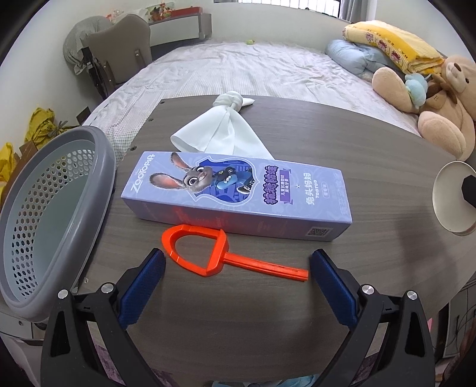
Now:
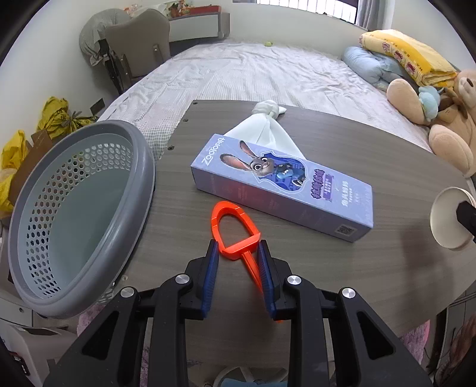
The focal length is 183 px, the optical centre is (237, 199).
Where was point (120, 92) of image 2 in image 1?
[104, 99]
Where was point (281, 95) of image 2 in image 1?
[259, 89]
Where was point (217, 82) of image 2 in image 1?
[195, 82]
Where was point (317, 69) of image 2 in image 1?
[299, 63]
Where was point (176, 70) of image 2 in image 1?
[156, 73]
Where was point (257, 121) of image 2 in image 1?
[214, 114]
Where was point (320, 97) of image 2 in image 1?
[300, 89]
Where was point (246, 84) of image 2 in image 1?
[224, 81]
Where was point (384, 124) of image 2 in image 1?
[370, 113]
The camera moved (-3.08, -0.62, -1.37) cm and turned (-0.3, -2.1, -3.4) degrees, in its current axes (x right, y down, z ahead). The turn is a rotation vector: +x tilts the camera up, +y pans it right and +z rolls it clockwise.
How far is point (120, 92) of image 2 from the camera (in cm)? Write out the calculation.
Same point in image 1: (104, 99)
Lens distortion: too large to triangulate
Depth by eye ≈ 106.2 cm
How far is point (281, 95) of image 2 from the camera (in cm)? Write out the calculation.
Same point in image 1: (259, 89)
Lens distortion: too large to triangulate
Depth by eye ≈ 45.7 cm
